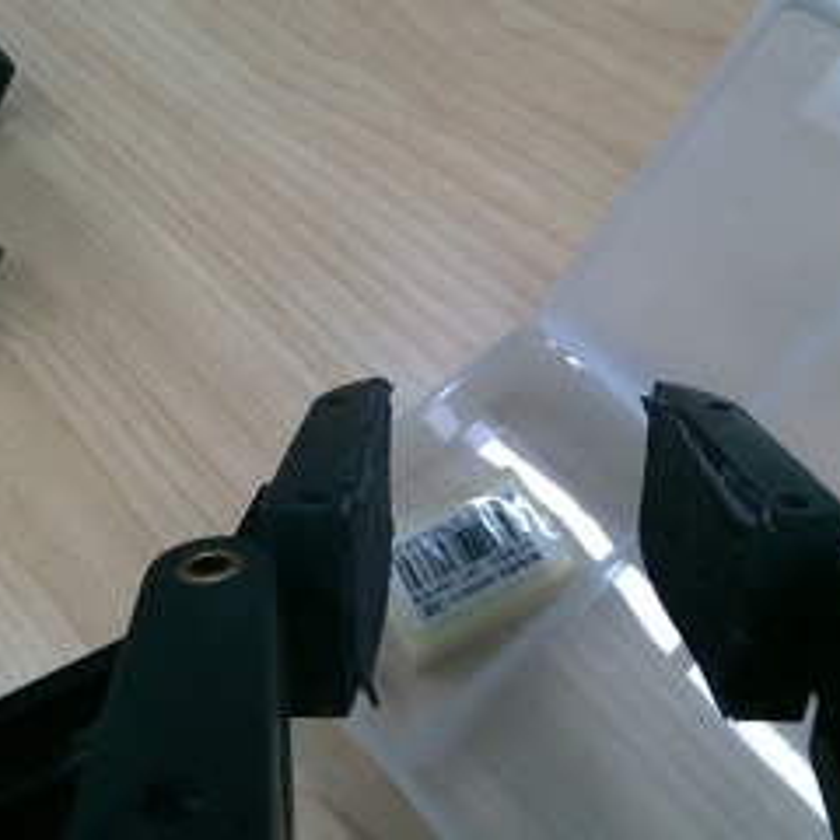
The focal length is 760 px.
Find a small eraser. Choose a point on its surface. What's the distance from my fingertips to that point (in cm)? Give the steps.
Where the fingertips would meet: pixel (517, 463), depth: about 11.2 cm
Small eraser: pixel (481, 558), depth: about 12.8 cm
Forward = object depth - fingertip depth = 12.8 - 11.2 = 1.6 cm
Right of the fingertips: about -0.5 cm
Down from the fingertips: about 1.7 cm
Straight-line distance = sqrt(forward^2 + right^2 + down^2) = sqrt(1.6^2 + (-0.5)^2 + 1.7^2) = 2.4 cm
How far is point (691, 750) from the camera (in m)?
0.127
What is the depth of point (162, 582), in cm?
6.8
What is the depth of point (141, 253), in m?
0.180
